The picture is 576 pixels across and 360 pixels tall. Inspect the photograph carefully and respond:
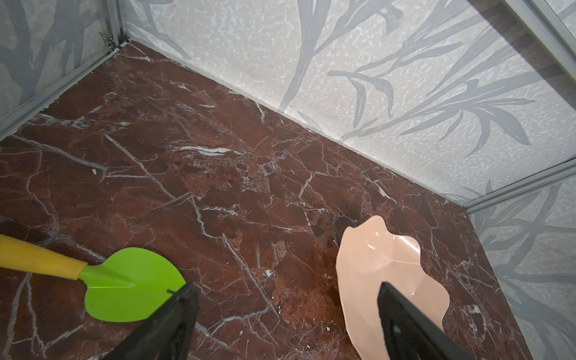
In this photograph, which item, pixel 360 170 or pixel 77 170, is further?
pixel 360 170

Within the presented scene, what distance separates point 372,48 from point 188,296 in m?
0.515

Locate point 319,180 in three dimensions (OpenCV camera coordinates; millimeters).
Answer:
(75, 3, 468)

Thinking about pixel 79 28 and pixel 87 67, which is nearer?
pixel 79 28

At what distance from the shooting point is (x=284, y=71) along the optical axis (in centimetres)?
48.2

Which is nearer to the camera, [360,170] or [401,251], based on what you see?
[401,251]

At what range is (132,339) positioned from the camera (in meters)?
0.063

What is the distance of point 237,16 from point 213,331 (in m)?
0.511

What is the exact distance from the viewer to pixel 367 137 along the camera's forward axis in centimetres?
60.3

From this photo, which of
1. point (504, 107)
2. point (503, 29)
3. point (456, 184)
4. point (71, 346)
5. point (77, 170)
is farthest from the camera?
point (456, 184)

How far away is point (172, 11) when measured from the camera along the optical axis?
0.411 meters

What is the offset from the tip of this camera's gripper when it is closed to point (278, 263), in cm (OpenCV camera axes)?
(-1.3, 7.8, 23.6)

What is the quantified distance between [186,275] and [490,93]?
724 millimetres

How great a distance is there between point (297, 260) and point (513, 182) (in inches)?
32.98

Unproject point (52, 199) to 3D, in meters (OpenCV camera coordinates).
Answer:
(-0.283, 0.023, 0.243)

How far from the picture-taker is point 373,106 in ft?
1.742

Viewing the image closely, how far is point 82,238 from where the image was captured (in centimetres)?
23.9

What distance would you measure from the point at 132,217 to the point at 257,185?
193 mm

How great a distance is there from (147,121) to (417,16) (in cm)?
52.9

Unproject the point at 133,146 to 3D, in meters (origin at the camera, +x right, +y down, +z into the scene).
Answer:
(-0.241, -0.048, 0.316)

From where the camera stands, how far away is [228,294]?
0.278 metres

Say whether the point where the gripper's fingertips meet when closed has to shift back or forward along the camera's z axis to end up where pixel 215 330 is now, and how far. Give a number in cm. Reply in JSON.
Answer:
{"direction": "forward", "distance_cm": 15.8}

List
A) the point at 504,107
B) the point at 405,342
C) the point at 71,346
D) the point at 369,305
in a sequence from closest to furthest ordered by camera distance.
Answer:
the point at 405,342
the point at 71,346
the point at 369,305
the point at 504,107

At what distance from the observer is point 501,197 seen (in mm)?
705

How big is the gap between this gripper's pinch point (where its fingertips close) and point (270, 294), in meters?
0.236

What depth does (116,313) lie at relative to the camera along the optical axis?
0.216 meters

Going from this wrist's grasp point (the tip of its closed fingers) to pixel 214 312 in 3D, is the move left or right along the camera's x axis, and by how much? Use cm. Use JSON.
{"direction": "left", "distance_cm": 9.3}
